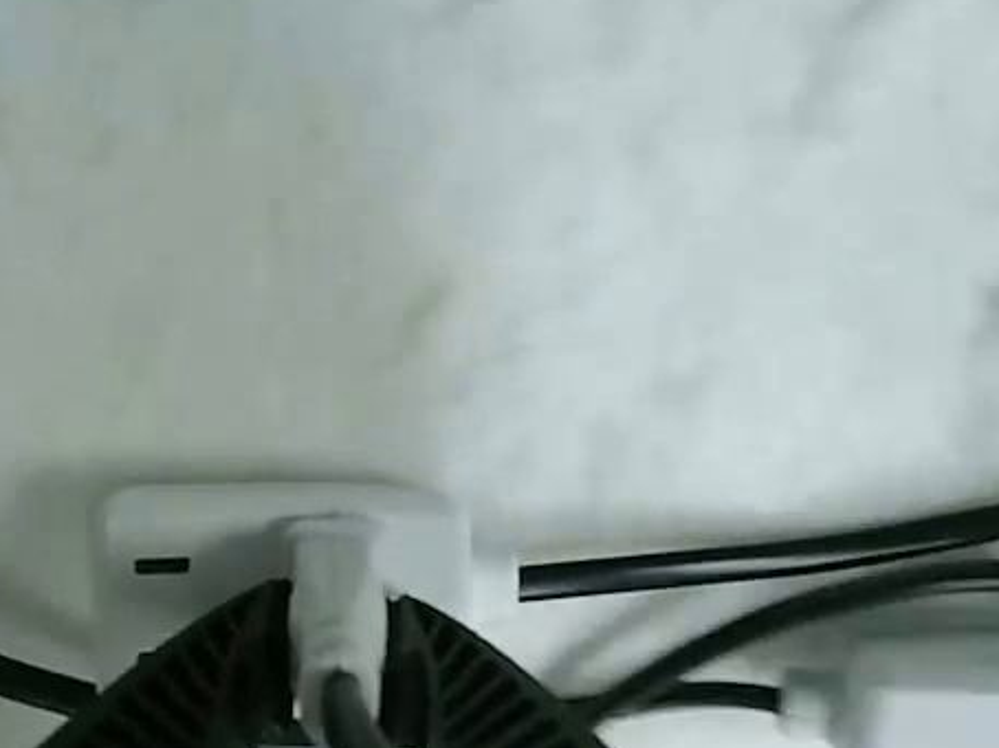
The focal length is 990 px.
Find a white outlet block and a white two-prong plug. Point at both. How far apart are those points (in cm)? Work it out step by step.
White outlet block: pixel (192, 533), depth ≈ 15.3 cm
White two-prong plug: pixel (333, 599), depth ≈ 13.1 cm
Gap across the image ≈ 2.4 cm
Depth gap = 15.3 - 13.1 = 2.2 cm
Distance = √(gap across the image² + depth gap²) = √(2.4² + 2.2²) = 3.3 cm
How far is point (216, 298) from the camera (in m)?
0.15
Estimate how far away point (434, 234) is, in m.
0.15
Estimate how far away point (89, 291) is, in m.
0.15
